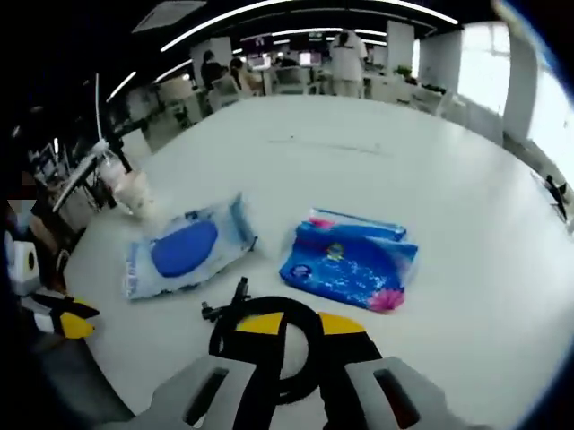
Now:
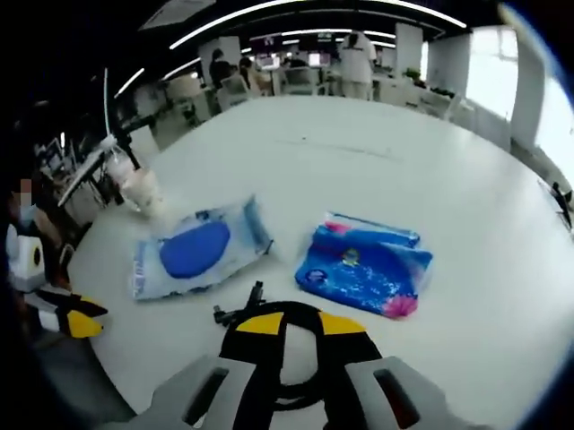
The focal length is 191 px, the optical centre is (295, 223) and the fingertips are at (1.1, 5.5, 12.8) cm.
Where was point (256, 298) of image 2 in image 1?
[241, 294]
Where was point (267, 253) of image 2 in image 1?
[252, 250]
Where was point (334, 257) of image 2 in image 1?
[318, 252]
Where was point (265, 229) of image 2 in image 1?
[251, 226]
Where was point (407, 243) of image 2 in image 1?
[393, 236]
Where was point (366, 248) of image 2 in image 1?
[351, 242]
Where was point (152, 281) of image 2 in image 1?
[145, 281]
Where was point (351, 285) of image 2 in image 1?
[335, 279]
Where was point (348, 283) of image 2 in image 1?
[333, 277]
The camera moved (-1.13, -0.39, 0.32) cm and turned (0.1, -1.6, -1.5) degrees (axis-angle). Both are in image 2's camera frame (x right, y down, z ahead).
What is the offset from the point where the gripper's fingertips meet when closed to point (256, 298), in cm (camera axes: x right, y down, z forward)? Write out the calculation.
Match in image 1: (241, 294)
Lens distortion: too large to triangulate
Depth ≈ 16.2 cm
Right of the camera ≈ -3.6 cm
Down from the camera ≈ 6.9 cm
Offset = (right, down, depth) - fingertips = (-3.6, 6.9, 16.2) - (1.1, 5.5, 12.8) = (-4.7, 1.4, 3.4) cm
Would closing now pinch that exact spot? no
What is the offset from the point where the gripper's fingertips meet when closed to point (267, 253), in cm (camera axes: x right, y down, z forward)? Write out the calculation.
Match in image 1: (252, 250)
Lens distortion: small
Without the rotation = (252, 250) rotated by (-0.1, 1.6, 1.5) degrees = (257, 249)
Shift in x = 257 - 267 = -10 px
Pixels from centre = 257 - 295 = -38 px
Depth = (focal length * move right - pixels from centre * move ahead) / shift = (191 * (-1.13) - (-38) * 0.32) / (-10) = (-215.83 - (-12.16)) / (-10) = -203.67 / (-10) = 20.4 cm
Right of the camera = (x - centre x) * depth / focal length = (267 - 295) * 20.4 / 191 = -3.0 cm
Down from the camera = (y - centre y) * depth / focal length = (253 - 223) * 20.4 / 191 = 3.2 cm
Offset = (right, down, depth) - fingertips = (-3.0, 3.2, 20.4) - (1.1, 5.5, 12.8) = (-4.1, -2.3, 7.6) cm
Would closing now pinch that exact spot? no
